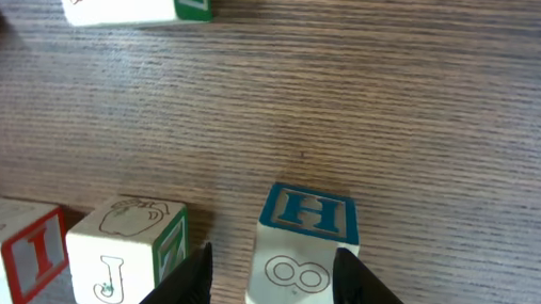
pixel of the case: not found
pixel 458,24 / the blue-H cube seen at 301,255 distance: 8.3 centimeters
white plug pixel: no white plug in view
